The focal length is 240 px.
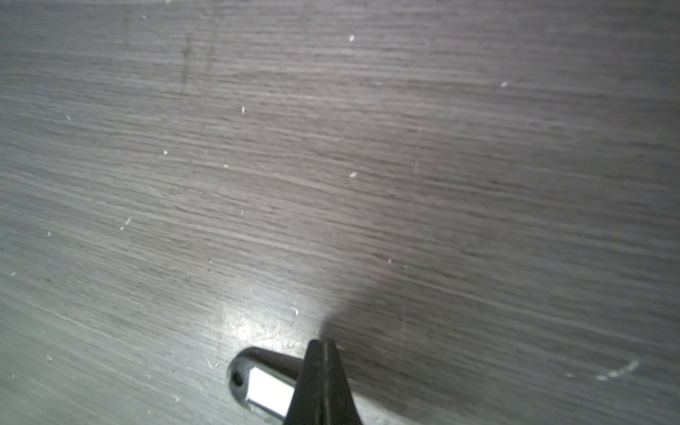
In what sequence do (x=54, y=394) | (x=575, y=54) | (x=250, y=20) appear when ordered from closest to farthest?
1. (x=575, y=54)
2. (x=250, y=20)
3. (x=54, y=394)

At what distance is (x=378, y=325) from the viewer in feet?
0.302

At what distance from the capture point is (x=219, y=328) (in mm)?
111

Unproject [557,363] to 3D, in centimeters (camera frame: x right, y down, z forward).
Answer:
(7.7, 4.6, 7.8)

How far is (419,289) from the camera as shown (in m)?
0.088

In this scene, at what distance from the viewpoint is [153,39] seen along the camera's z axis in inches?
4.34

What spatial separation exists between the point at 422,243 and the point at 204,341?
0.352 ft

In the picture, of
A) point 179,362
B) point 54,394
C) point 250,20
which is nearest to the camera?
point 250,20

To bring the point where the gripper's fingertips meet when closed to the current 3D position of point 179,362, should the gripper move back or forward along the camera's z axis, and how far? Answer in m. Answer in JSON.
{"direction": "forward", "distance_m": 0.024}

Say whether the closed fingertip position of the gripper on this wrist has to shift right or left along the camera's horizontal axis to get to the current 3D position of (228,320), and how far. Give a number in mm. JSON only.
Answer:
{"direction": "left", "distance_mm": 43}

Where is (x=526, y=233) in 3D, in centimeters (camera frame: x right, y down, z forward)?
(6.7, 0.6, 7.8)

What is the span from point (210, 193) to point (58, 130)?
0.102m

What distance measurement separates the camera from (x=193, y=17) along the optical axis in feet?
0.342

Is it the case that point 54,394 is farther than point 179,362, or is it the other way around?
point 54,394

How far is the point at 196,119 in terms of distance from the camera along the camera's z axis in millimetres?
107

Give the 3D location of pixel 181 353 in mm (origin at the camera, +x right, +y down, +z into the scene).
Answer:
(-71, 64, 117)

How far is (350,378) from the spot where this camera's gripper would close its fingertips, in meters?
0.016

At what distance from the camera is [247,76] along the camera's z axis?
0.100m

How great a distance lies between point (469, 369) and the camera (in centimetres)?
8.5

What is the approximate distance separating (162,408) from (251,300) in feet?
0.264

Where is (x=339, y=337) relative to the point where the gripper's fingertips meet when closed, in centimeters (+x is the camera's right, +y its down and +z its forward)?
(0.7, -0.4, 0.2)

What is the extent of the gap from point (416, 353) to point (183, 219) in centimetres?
11.4

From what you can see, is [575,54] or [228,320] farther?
[228,320]

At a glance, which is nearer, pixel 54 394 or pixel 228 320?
pixel 228 320

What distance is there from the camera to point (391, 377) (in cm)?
9.2

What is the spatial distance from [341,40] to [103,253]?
0.152 m

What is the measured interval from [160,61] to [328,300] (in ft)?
0.416
